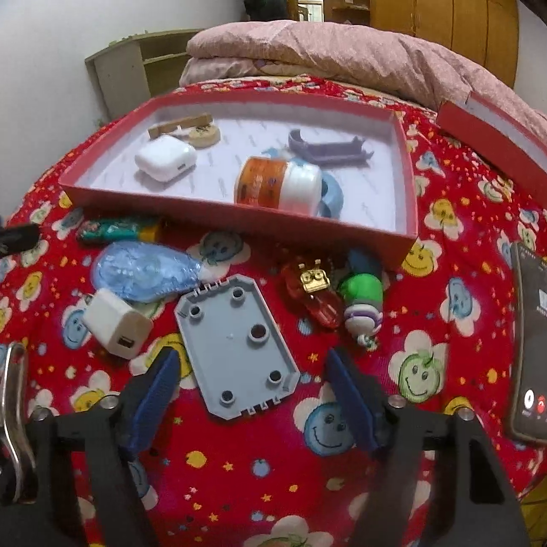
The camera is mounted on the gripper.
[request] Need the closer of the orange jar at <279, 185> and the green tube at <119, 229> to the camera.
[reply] The orange jar is nearer.
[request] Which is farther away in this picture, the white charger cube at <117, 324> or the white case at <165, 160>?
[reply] The white case is the farther one.
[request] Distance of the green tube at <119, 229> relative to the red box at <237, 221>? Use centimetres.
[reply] 8.8 centimetres
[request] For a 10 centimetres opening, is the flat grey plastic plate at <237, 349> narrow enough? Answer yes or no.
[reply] yes
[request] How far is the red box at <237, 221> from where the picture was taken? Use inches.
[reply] The red box at <237, 221> sits about 5.7 inches away.
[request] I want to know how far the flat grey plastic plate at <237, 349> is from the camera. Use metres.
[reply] It's 0.123 metres away.
